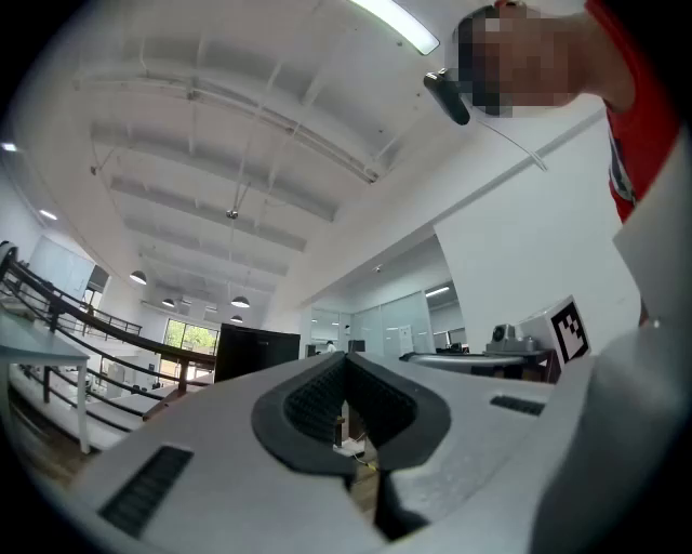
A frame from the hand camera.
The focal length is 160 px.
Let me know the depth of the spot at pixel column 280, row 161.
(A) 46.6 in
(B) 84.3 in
(B) 84.3 in
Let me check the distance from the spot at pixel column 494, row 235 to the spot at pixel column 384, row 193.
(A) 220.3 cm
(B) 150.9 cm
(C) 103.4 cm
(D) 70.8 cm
(B) 150.9 cm
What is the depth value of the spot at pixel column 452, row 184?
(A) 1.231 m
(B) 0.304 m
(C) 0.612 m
(A) 1.231 m
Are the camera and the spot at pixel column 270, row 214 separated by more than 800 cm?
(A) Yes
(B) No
(B) No
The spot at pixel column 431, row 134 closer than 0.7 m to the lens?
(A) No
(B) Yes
(A) No
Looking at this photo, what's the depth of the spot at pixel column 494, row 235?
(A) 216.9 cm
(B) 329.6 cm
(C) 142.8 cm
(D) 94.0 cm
(D) 94.0 cm
